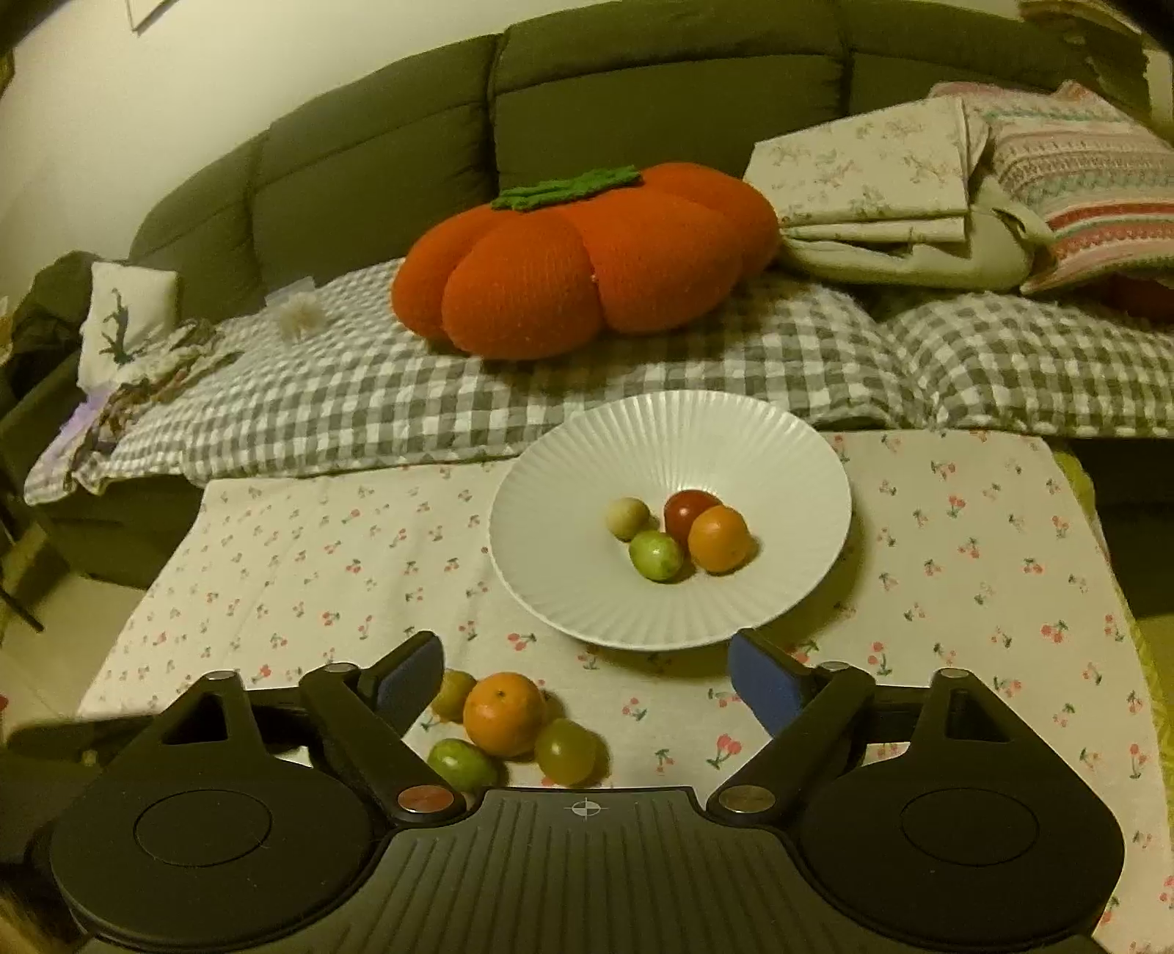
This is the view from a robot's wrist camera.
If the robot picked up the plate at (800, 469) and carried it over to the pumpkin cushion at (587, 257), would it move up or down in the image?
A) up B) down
A
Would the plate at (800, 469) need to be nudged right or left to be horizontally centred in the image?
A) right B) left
B
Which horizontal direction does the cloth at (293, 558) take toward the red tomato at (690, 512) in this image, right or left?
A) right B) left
A
